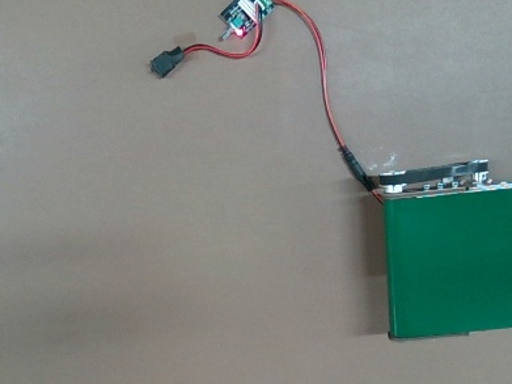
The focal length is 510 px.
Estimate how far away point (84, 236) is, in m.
0.595
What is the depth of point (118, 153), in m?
0.579
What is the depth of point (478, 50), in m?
0.552
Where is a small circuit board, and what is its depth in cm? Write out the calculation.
Position in the image: (253, 3)
Edges: (230, 3), (253, 26)
Apparent size = √((253 − 230)² + (26 − 3)²) = 33 px
Real size ≈ 3.4 cm
Distance from the camera = focal length × real size ÷ apparent size = 510 × 3.4 ÷ 33 = 52.5 cm
